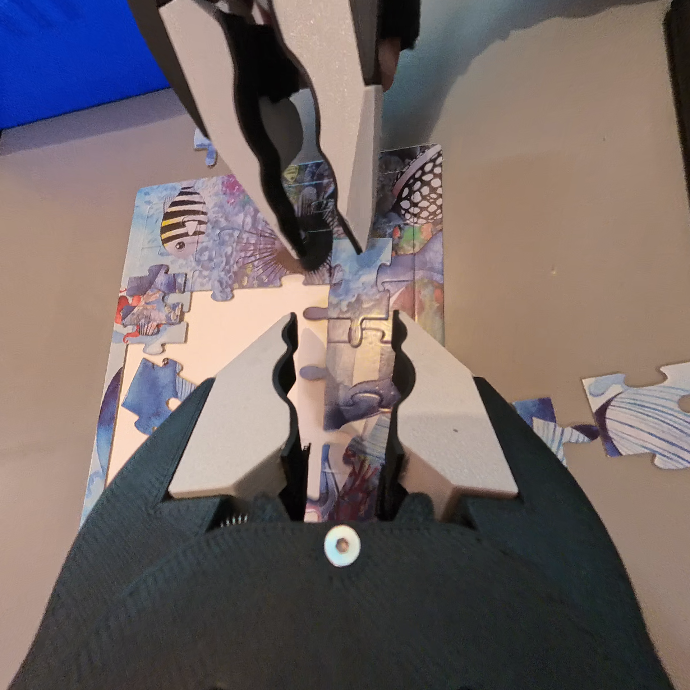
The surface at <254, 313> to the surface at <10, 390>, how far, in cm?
Straight line: 20.0 cm.
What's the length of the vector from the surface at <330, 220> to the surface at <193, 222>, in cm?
Around 9.8 cm.
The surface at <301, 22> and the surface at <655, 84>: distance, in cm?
The distance is about 18.1 cm.
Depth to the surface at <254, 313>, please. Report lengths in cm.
The camera is 17.7 cm from the surface at <254, 313>.
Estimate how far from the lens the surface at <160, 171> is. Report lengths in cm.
Looks like 21.5 cm.
